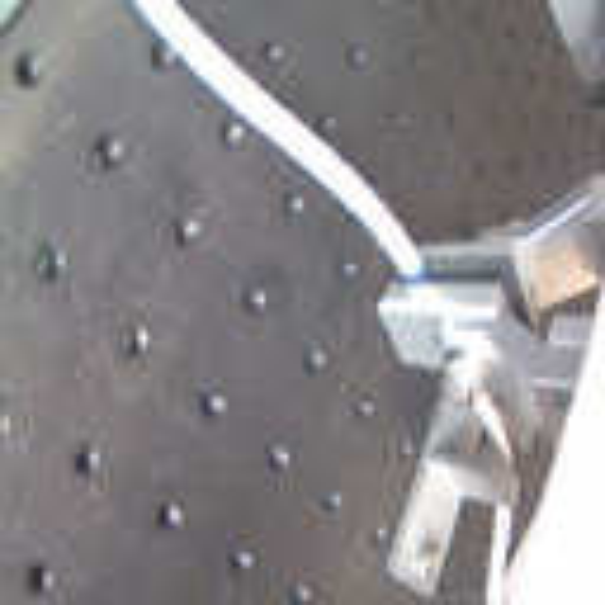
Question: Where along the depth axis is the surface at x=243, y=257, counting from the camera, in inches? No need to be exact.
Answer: roughly 5 in

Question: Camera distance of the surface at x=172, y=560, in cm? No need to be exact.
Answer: roughly 12 cm

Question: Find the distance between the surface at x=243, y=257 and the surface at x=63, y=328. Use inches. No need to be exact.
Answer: roughly 2 in

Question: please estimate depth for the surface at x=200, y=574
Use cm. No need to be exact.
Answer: roughly 12 cm

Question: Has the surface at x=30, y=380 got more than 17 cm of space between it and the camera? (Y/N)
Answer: N

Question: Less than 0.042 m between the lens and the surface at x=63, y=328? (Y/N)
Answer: N

